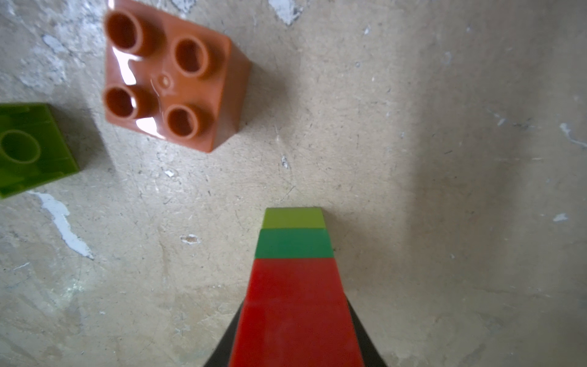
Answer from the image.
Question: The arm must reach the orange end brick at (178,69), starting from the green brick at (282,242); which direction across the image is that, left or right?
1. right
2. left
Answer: 2

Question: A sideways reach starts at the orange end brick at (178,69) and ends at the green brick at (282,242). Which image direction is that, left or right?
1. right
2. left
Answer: 1

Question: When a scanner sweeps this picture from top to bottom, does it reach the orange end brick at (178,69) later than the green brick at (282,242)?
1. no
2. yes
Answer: 1

